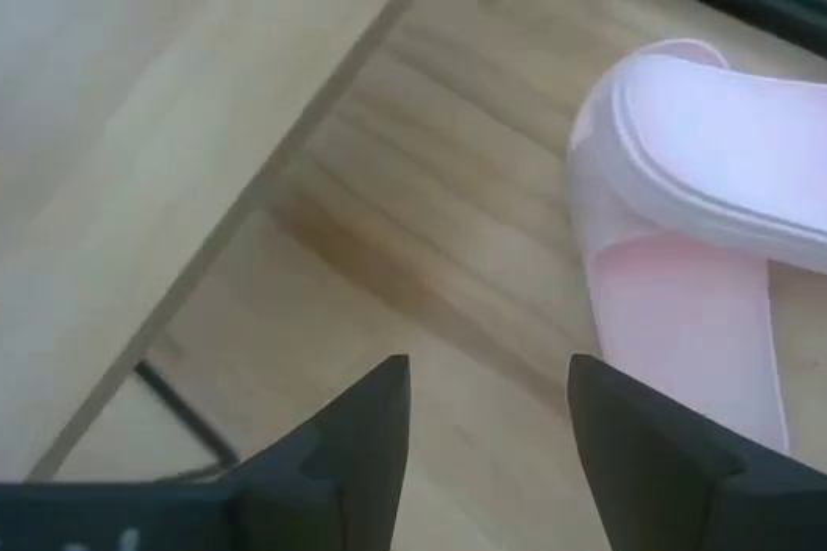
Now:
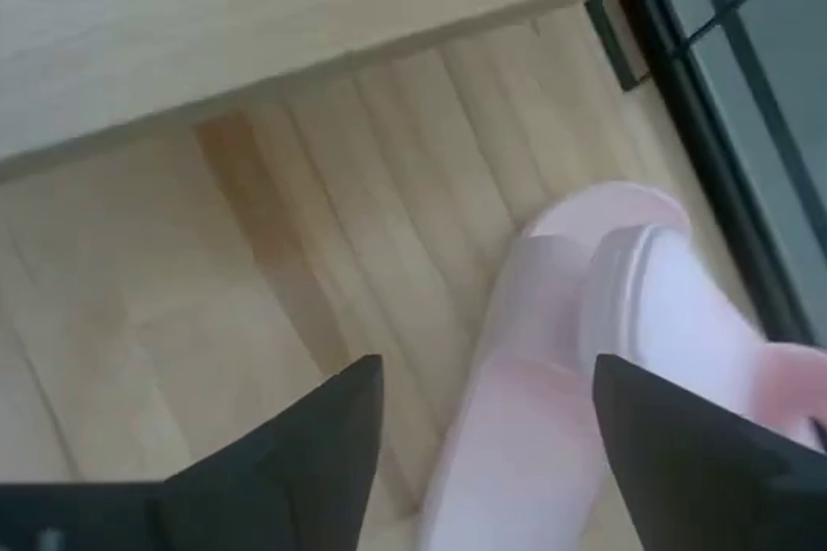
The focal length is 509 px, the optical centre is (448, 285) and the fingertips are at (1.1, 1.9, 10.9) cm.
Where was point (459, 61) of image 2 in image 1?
[430, 62]
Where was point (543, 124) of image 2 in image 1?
[538, 65]
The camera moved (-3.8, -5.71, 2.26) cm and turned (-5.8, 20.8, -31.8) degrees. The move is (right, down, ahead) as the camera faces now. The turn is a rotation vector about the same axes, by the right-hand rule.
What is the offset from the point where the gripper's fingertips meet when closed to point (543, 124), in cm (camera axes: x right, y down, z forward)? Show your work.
Same point in image 1: (538, 65)
Lens distortion: small
Without the rotation = (538, 65) rotated by (5.8, -20.8, 31.8) degrees = (479, 46)
Disparity in y = 46 - 124 = -78 px
Pixels from centre = 46 - 285 = -239 px
Depth = (focal length · move down - pixels from centre · move ahead) / disparity = (509 · (-5.71) - (-239) · 2.26) / (-78) = (-2906.39 - (-540.14)) / (-78) = -2366.25 / (-78) = 30.3 cm
Right of the camera = (x - centre x) · depth / focal length = (543 - 448) · 30.3 / 509 = 5.7 cm
Down from the camera = (y - centre y) · depth / focal length = (124 - 285) · 30.3 / 509 = -9.6 cm
Offset = (right, down, depth) - fingertips = (5.7, -9.6, 30.3) - (1.1, 1.9, 10.9) = (4.6, -11.5, 19.4) cm
Between the fingers? no
